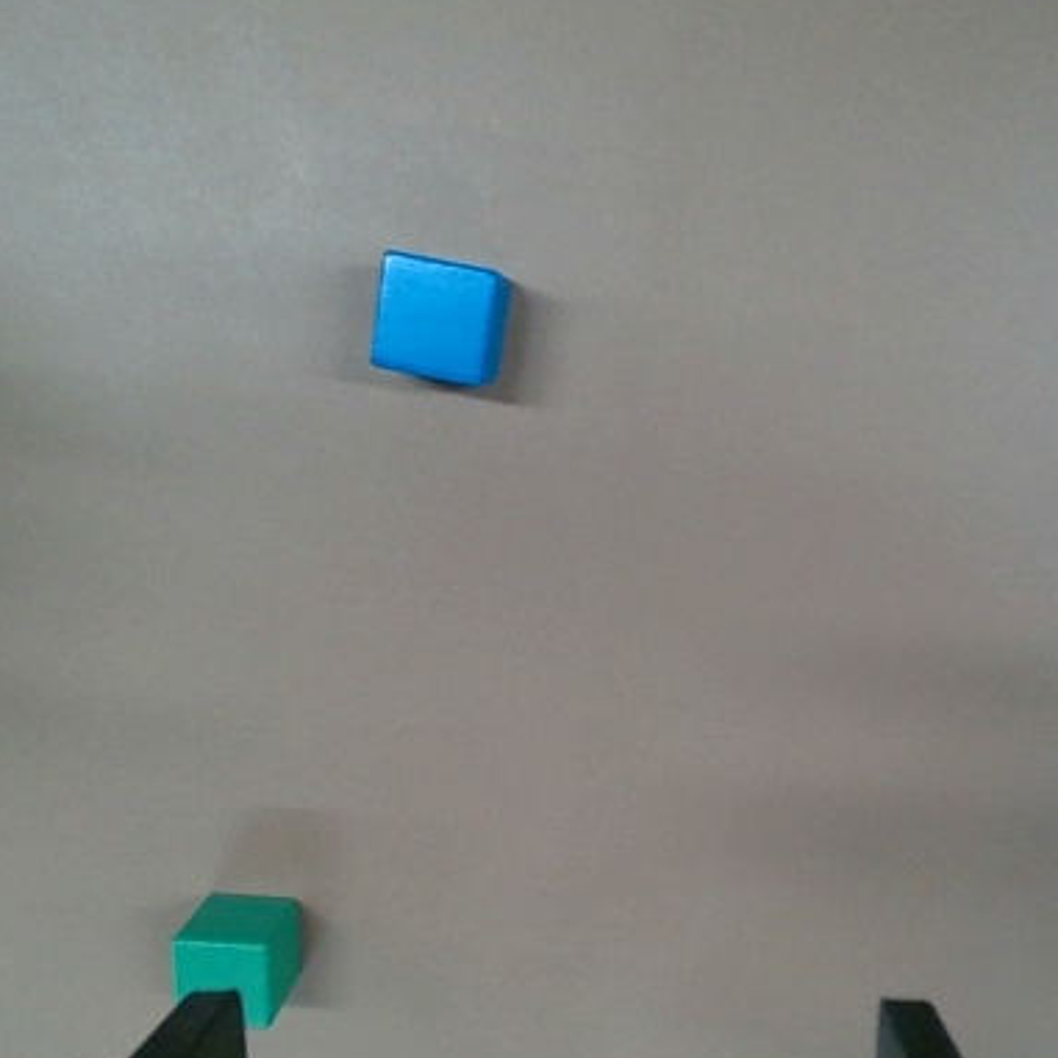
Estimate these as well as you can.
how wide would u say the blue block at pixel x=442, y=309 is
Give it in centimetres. 5.3
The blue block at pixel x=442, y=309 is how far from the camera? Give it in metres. 0.464
